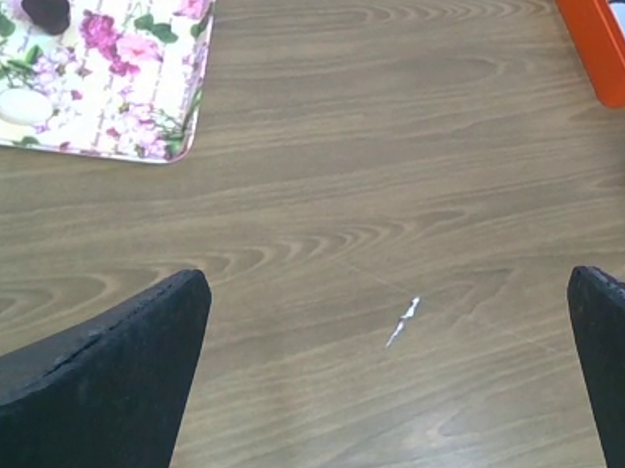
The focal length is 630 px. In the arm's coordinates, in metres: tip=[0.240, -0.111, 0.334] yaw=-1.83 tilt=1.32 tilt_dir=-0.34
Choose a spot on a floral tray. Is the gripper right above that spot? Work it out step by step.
Floral tray: pixel (113, 123)
Spot straight below the gripper: (262, 420)
Error right in the picture ≈ -0.129 m
Error up in the picture ≈ 0.211 m
Picture right, in the arm's axes = (cos(yaw), sin(yaw)) = (cos(-1.83), sin(-1.83)) = (-0.256, -0.967)
Picture up, in the arm's axes = (-sin(yaw), cos(yaw)) = (0.967, -0.256)
Move = error right * picture right + error up * picture up = -0.129 * (-0.256, -0.967) + 0.211 * (0.967, -0.256) = (0.237, 0.071) m
Target = tip + move = (0.240, -0.111) + (0.237, 0.071) = (0.477, -0.040) m
Distance to move = sqrt(0.237^2 + 0.071^2) = 0.247 m
Lined up (within 0.02 m)? 0.247 >= 0.02, so no
